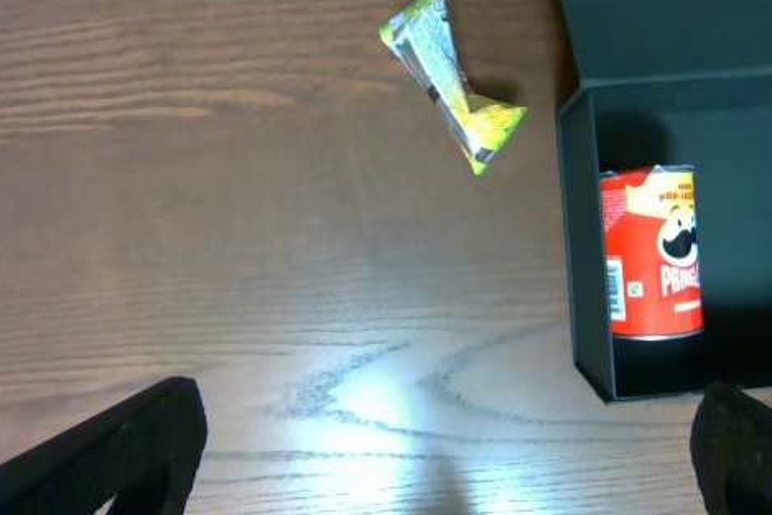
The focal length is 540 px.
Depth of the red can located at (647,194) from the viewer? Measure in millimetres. Roughly 314 mm from the viewpoint.
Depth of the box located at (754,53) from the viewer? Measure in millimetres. Roughly 299 mm from the viewpoint.
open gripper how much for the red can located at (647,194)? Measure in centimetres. 5.4 cm wide.
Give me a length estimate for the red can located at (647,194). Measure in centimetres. About 10.1 cm.
